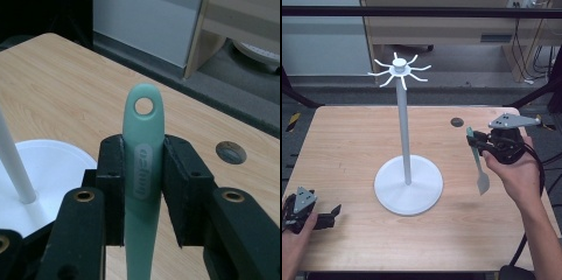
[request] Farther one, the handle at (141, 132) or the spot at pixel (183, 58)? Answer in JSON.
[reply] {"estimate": "spot at pixel (183, 58)"}
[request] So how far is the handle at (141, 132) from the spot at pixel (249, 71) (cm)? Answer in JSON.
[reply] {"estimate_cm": 190}
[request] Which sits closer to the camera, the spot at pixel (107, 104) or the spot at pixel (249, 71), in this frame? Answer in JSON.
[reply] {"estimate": "spot at pixel (107, 104)"}
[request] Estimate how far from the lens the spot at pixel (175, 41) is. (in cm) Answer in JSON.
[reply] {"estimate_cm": 152}
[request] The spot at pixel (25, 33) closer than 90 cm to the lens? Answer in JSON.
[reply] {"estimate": false}
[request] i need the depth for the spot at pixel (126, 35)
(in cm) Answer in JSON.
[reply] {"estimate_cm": 170}
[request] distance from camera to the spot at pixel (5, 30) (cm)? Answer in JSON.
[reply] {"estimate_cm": 154}
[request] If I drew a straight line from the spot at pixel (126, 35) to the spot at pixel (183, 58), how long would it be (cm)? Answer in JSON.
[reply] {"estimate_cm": 44}
